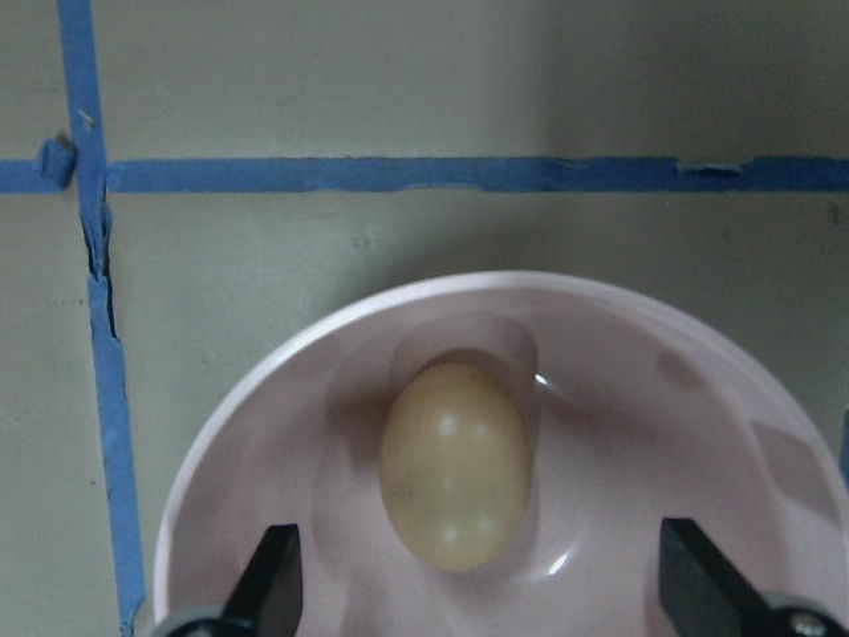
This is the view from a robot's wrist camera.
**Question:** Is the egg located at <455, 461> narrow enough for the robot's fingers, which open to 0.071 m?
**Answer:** Yes.

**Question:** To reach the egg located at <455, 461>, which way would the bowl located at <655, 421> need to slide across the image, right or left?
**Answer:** Left.

